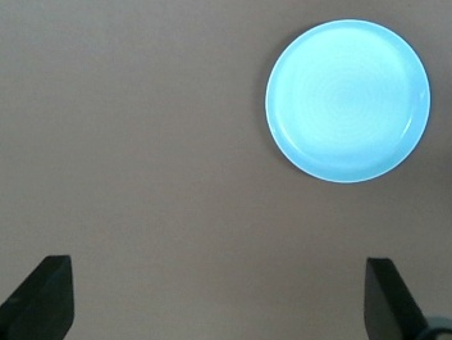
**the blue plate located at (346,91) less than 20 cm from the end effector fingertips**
nope

